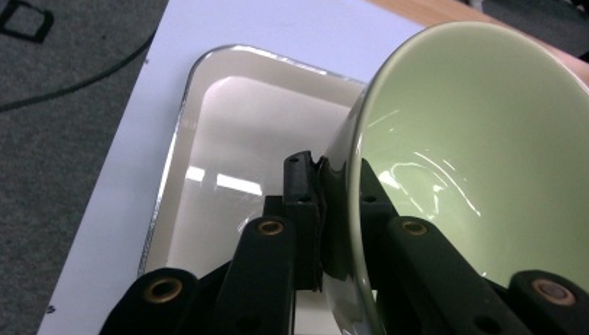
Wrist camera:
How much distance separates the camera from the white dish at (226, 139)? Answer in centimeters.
16.8 cm
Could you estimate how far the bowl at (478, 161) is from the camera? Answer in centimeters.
14.3 cm
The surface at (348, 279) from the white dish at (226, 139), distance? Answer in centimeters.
11.6 cm
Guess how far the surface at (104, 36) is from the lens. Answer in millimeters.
832 mm
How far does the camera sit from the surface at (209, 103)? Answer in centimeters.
17.2 cm
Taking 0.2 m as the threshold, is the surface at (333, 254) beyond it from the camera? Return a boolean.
false
